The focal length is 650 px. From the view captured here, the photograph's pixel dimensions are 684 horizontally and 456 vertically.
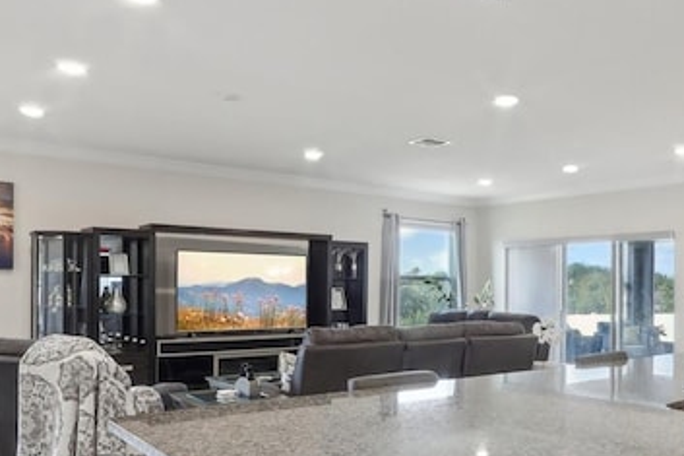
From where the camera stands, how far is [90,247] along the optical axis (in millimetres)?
6255

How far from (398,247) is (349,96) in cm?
430

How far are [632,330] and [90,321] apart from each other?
5.83m

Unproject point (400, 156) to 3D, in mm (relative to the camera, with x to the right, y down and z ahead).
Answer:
(597, -694, 6509)

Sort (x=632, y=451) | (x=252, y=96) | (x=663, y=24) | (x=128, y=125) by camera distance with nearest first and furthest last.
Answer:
(x=632, y=451)
(x=663, y=24)
(x=252, y=96)
(x=128, y=125)

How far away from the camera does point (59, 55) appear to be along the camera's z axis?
4064mm

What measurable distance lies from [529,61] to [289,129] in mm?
2415

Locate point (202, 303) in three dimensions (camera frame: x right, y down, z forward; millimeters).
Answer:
(-1389, 797, 6927)

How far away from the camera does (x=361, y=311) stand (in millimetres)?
8083

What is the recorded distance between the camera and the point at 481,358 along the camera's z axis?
492 cm

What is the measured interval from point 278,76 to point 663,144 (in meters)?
3.46

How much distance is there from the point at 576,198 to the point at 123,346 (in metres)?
5.51

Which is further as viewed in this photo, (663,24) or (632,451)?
(663,24)

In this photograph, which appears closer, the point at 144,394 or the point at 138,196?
the point at 144,394

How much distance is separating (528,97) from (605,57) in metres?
0.86

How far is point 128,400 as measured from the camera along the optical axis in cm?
384

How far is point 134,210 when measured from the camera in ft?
22.9

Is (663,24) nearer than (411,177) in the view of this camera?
Yes

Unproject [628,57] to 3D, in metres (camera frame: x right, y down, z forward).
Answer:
(1.59, -0.95, 3.50)

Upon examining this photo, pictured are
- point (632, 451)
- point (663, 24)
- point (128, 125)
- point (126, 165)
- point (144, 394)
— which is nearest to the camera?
point (632, 451)

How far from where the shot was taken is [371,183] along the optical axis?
26.8ft

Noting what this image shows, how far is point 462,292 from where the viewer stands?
30.2 ft

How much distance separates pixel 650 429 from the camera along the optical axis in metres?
1.57
